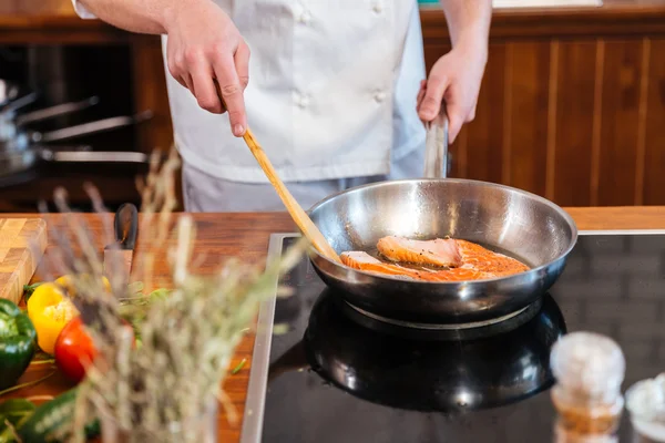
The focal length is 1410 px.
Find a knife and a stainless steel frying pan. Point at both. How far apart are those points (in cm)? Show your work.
Knife: at (122, 247), depth ≈ 158.5 cm
Stainless steel frying pan: at (442, 219), depth ≈ 165.6 cm
Difference across the image ≈ 36.8 cm
Depth difference = 165.6 − 158.5 = 7.1 cm
Distance = √(difference across the image² + depth difference²) = √(36.8² + 7.1²) = 37.5 cm
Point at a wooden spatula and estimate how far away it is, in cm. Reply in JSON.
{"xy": [286, 196], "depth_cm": 153.3}
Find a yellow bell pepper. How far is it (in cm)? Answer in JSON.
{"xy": [49, 315], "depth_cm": 138.8}
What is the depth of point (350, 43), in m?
1.956
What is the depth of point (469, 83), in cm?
179.9
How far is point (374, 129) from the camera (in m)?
2.003
